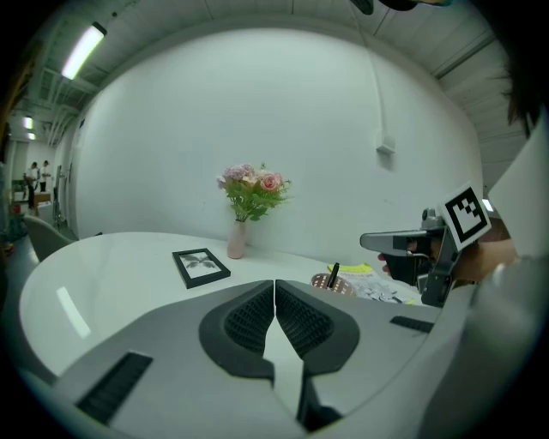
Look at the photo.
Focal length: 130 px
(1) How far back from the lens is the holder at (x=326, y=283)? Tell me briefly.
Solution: From the lens, the holder at (x=326, y=283) is about 0.231 meters away.
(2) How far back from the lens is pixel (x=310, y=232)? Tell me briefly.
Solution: From the lens, pixel (x=310, y=232) is about 0.535 meters away.
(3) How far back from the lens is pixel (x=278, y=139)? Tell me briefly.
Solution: From the lens, pixel (x=278, y=139) is about 0.489 meters away.
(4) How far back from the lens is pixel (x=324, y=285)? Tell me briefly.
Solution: From the lens, pixel (x=324, y=285) is about 0.231 meters away.
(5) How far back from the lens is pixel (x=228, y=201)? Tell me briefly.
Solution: From the lens, pixel (x=228, y=201) is about 0.527 meters away.
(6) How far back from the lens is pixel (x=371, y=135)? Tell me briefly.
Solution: From the lens, pixel (x=371, y=135) is about 0.471 meters away.
